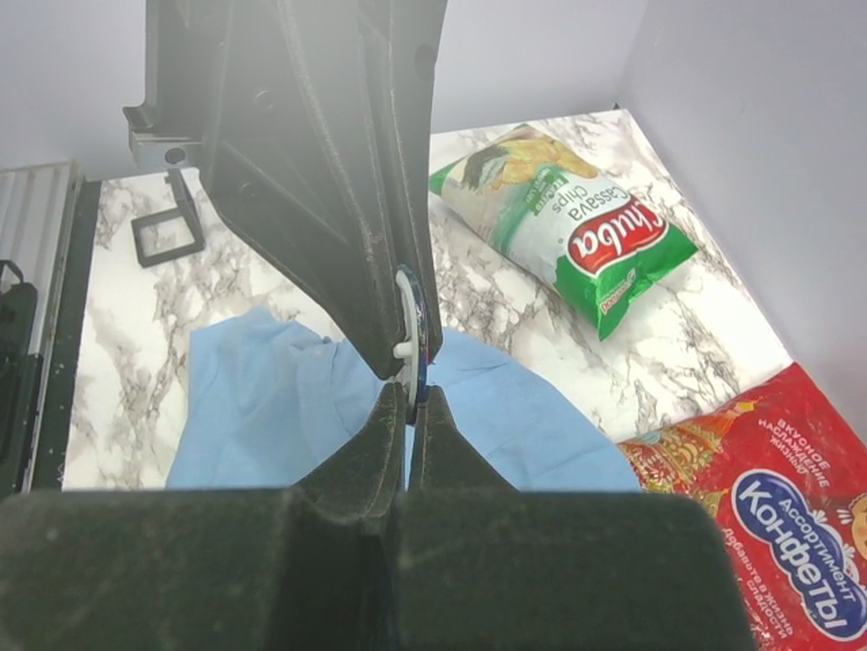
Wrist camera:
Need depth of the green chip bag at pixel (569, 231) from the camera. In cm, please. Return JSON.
{"result_cm": 51.7}
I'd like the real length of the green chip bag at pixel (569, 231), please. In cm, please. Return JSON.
{"result_cm": 23.0}
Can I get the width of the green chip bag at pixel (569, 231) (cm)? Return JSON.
{"result_cm": 13.1}
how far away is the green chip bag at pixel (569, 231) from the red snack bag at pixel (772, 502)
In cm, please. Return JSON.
{"result_cm": 29.0}
